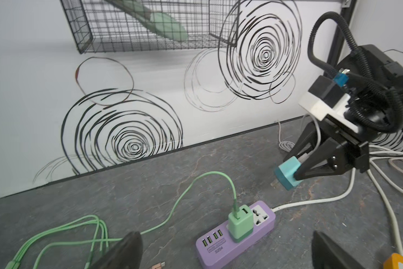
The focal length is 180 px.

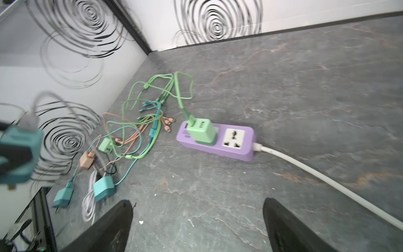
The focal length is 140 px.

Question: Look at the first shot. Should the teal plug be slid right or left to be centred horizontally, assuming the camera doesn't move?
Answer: Left.

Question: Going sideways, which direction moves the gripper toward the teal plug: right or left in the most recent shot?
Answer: Left.

